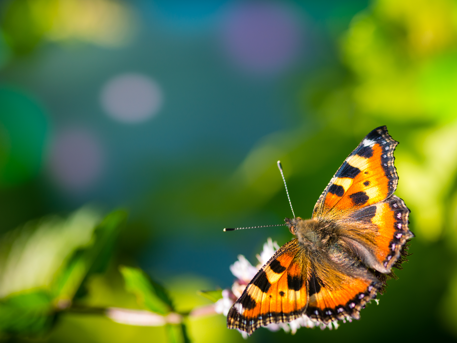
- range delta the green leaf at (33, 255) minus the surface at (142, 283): 3.8 cm.
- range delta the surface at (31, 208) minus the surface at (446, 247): 4.9 cm.
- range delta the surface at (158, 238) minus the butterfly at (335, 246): 7.2 cm.
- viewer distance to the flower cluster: 9.2 cm.
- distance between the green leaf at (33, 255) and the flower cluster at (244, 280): 6.1 cm.
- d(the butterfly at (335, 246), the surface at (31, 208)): 13.0 cm.
